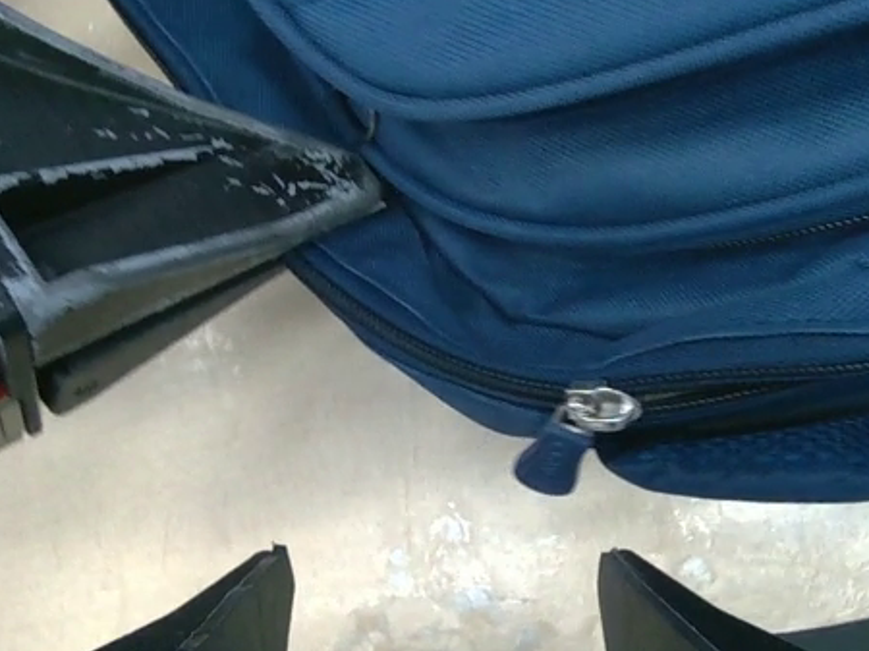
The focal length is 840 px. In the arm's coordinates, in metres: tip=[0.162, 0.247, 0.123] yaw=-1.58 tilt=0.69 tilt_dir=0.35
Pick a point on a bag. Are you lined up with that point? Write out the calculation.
Bag: at (815, 153)
Going straight down, the gripper lands at: (554, 453)
Gap right in the image ≈ 0.060 m
Gap up in the image ≈ 0.074 m
Image right, in the arm's axes = (cos(yaw), sin(yaw)) = (cos(-1.58), sin(-1.58)) = (-0.009, -1.000)
Image up, in the arm's axes = (-sin(yaw), cos(yaw)) = (1.000, -0.009)
Move = gap right * image right + gap up * image up = 0.060 * (-0.009, -1.000) + 0.074 * (1.000, -0.009) = (0.073, -0.061) m
Goal = tip + move = (0.162, 0.247) + (0.073, -0.061) = (0.235, 0.186) m
Length of the move = sqrt(0.073^2 + (-0.061)^2) = 0.095 m
Lined up (within 0.02 m)? 0.095 >= 0.02, so no
